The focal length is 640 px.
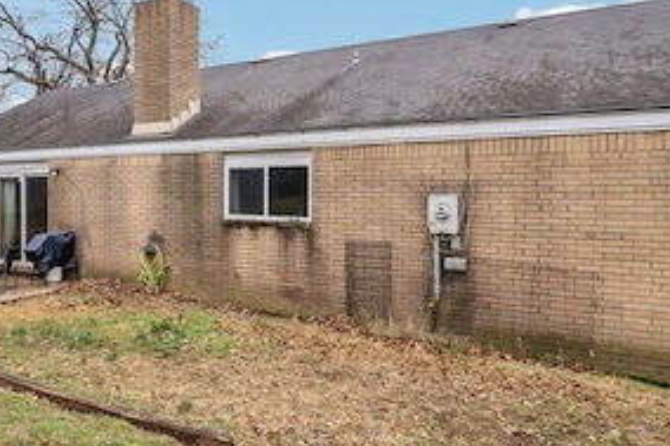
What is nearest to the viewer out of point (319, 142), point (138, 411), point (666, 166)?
point (138, 411)

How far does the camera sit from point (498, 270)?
872 centimetres

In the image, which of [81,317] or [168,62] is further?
[168,62]

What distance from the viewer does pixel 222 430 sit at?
5.04 m

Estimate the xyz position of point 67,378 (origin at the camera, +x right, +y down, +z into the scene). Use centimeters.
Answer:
(-264, 154, 596)

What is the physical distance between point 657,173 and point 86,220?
29.3 ft

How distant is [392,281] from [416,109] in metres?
2.38

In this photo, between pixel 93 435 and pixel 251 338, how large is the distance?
3.99m

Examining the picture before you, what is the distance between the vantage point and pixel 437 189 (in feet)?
29.3

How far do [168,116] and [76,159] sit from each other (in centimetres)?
215

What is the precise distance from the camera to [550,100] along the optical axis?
8.56 m

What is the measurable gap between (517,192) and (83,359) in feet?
18.3

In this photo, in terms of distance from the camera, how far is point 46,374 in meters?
6.04

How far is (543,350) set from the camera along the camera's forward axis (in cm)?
849

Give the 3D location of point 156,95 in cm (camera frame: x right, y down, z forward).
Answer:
(-325, -231, 1115)

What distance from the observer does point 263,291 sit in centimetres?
1019

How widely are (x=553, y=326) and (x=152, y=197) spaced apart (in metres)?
6.46

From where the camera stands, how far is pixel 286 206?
10.00m

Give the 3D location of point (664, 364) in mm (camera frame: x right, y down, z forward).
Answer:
(3382, 1500, 7970)

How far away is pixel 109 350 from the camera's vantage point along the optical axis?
23.5ft

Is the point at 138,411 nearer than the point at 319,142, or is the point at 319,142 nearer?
the point at 138,411

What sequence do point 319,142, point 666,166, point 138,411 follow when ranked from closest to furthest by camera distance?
point 138,411 → point 666,166 → point 319,142

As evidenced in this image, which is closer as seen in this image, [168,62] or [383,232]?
[383,232]
